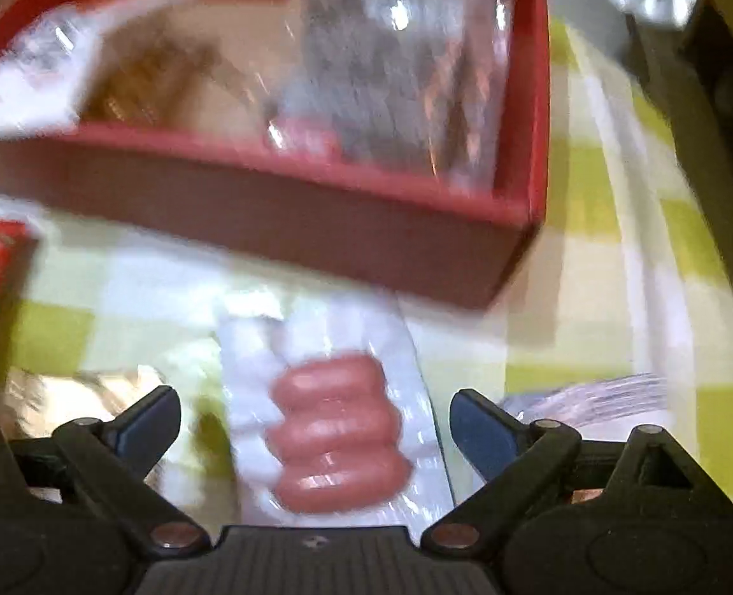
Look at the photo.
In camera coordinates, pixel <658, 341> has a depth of 18 cm.
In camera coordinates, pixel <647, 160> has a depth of 23 cm.
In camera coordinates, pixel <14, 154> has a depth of 15 cm.
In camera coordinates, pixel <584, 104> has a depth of 22 cm.
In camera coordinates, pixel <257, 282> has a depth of 18 cm.
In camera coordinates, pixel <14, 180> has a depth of 17 cm.
